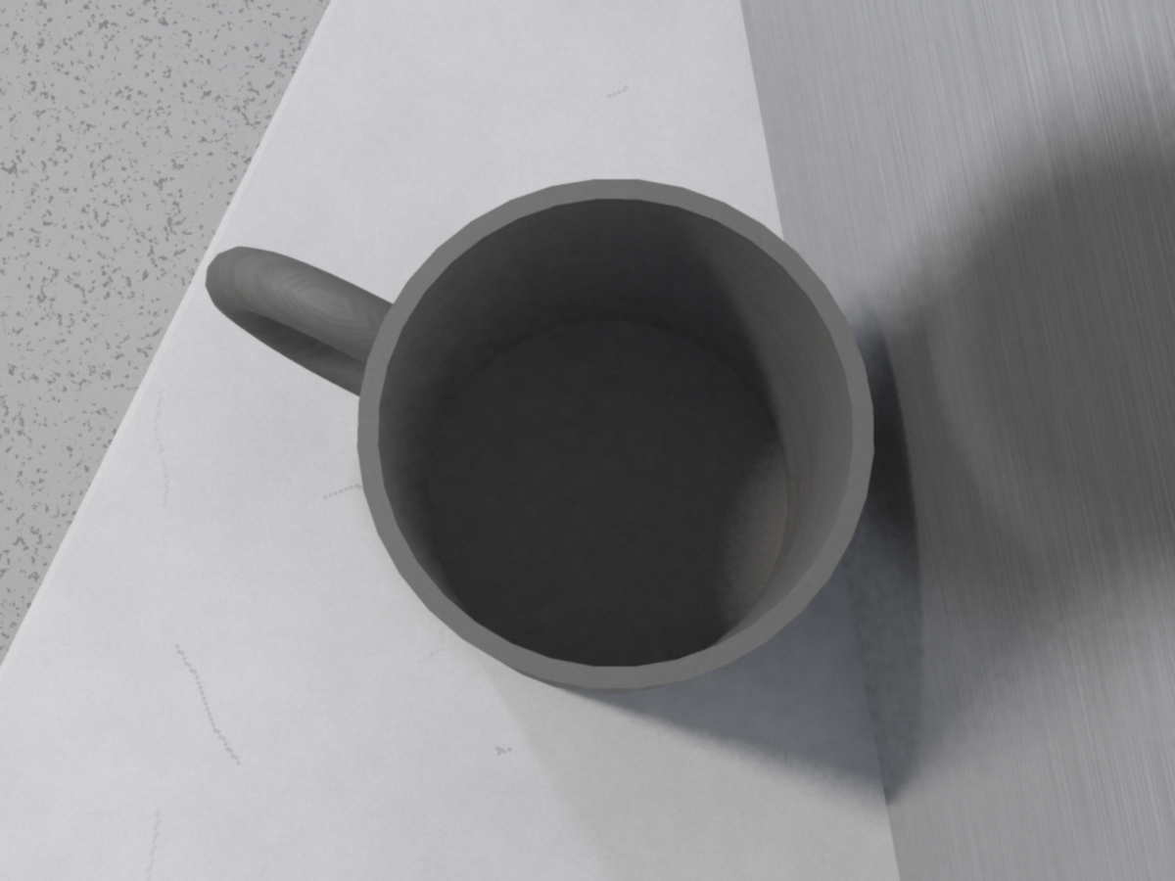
The distance from the camera to the mug at (592, 426) is 328 mm.
In camera coordinates, the spot at (751, 277) has a depth of 267 mm.
Checking the spot at (715, 455) against the spot at (1035, 498), the one with less depth is the spot at (1035, 498).
The direct distance between the mug at (592, 426) and the spot at (715, 455) works out to 24 mm.
The distance from the spot at (751, 277) to the spot at (1035, 498) is 86 mm.
The depth of the spot at (827, 508) is 262 mm.
The spot at (896, 301) sits 245 mm from the camera.
